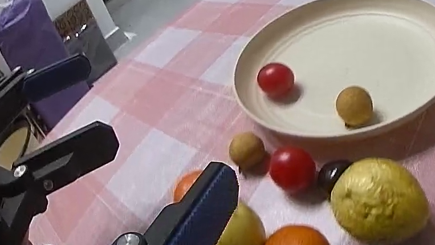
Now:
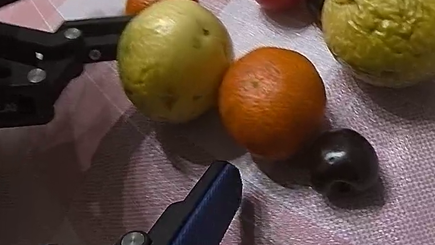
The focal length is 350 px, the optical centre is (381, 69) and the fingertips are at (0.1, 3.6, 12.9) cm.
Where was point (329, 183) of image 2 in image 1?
out of view
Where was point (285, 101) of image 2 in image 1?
out of view
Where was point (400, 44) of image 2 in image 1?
[386, 222]
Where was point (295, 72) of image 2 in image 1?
[315, 242]
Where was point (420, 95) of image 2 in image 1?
[412, 243]
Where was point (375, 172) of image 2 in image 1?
out of view
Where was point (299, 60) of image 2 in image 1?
[317, 234]
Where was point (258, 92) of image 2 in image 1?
out of view
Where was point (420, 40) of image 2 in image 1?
[400, 217]
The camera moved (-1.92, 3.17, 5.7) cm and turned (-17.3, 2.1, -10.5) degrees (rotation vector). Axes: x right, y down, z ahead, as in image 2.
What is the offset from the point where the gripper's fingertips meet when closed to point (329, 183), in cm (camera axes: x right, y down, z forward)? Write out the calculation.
Match in image 1: out of view, so can't triangulate
Depth by eye: about 11.2 cm
Right of the camera: about -1.7 cm
Down from the camera: about 3.8 cm
From the fingertips = (right, down, depth) - fingertips = (-1.7, 3.8, 11.2) - (0.1, 3.6, 12.9) = (-1.8, 0.2, -1.7) cm
Between the fingers? yes
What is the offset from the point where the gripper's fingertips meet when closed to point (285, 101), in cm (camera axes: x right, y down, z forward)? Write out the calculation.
Match in image 1: out of view, so can't triangulate
Depth by eye: about 11.5 cm
Right of the camera = (x - centre x) * depth / focal length = (285 - 381) * 11.5 / 350 = -3.2 cm
Down from the camera = (y - centre y) * depth / focal length = (101 - 69) * 11.5 / 350 = 1.1 cm
From the fingertips = (right, down, depth) - fingertips = (-3.2, 1.1, 11.5) - (0.1, 3.6, 12.9) = (-3.3, -2.5, -1.4) cm
Between the fingers? no
